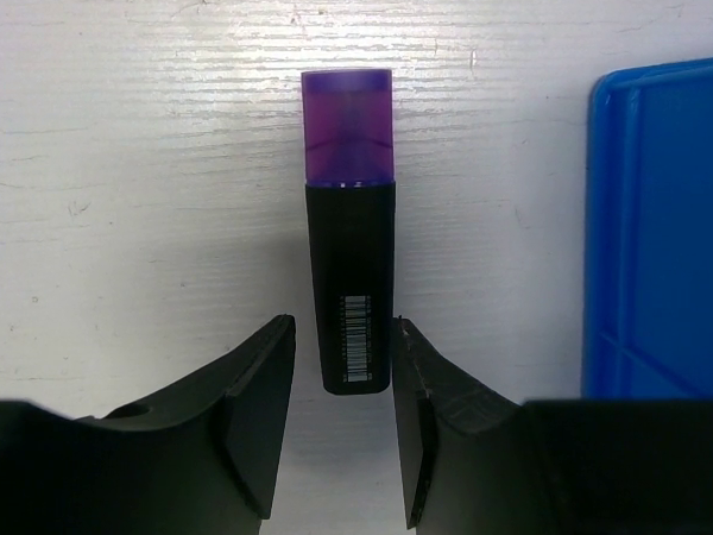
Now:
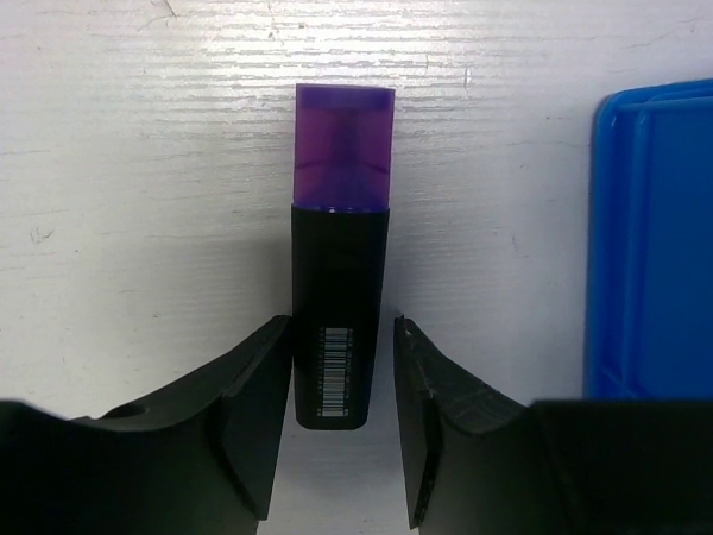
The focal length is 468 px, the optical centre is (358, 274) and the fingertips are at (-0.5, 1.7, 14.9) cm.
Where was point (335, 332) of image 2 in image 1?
[354, 300]
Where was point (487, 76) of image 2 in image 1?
[491, 58]
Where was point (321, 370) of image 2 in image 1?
[343, 337]
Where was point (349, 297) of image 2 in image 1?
[366, 264]
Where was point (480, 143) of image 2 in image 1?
[485, 120]
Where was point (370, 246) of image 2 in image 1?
[379, 217]
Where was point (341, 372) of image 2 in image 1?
[362, 338]
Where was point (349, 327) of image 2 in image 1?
[367, 294]
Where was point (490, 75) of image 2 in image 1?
[493, 57]
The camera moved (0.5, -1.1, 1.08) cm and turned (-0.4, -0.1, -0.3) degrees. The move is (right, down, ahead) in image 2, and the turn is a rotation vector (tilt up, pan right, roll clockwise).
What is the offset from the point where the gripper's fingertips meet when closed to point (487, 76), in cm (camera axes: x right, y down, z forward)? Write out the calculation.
Match in image 1: (491, 58)
Lens distortion: small
Corrected for the turn = (491, 58) rotated by (0.4, 0.1, 0.3) degrees = (493, 55)
Shift in y = 55 − 76 = -21 px
Pixels from centre = 55 − 274 = -219 px
Depth = (focal length × move down − pixels from centre × move ahead) ÷ shift = (468 × (-1.1) − (-219) × 1.08) ÷ (-21) = (-514.8 − (-236.52)) ÷ (-21) = -278.28 ÷ (-21) = 13.3 cm
Right of the camera = (x − centre x) × depth ÷ focal length = (487 − 358) × 13.3 ÷ 468 = 3.7 cm
Down from the camera = (y − centre y) × depth ÷ focal length = (76 − 274) × 13.3 ÷ 468 = -5.6 cm
From the fingertips = (right, down, depth) − fingertips = (3.7, -5.6, 13.3) − (-0.5, 1.7, 14.9) = (4.2, -7.3, -1.6) cm
If I closed now, would that point be between the fingertips? no
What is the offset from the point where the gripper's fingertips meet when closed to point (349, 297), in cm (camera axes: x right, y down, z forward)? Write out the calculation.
Match in image 1: (366, 264)
Lens distortion: small
Corrected for the turn = (366, 264) rotated by (0.4, 0.1, 0.3) degrees = (367, 261)
Shift in y = 261 − 297 = -36 px
Pixels from centre = 261 − 274 = -13 px
Depth = (focal length × move down − pixels from centre × move ahead) ÷ shift = (468 × (-1.1) − (-13) × 1.08) ÷ (-36) = (-514.8 − (-14.04)) ÷ (-36) = -500.76 ÷ (-36) = 13.9 cm
Right of the camera = (x − centre x) × depth ÷ focal length = (349 − 358) × 13.9 ÷ 468 = -0.3 cm
Down from the camera = (y − centre y) × depth ÷ focal length = (297 − 274) × 13.9 ÷ 468 = 0.7 cm
From the fingertips = (right, down, depth) − fingertips = (-0.3, 0.7, 13.9) − (-0.5, 1.7, 14.9) = (0.2, -1.0, -1.0) cm
If I closed now, would that point be between the fingertips? maybe
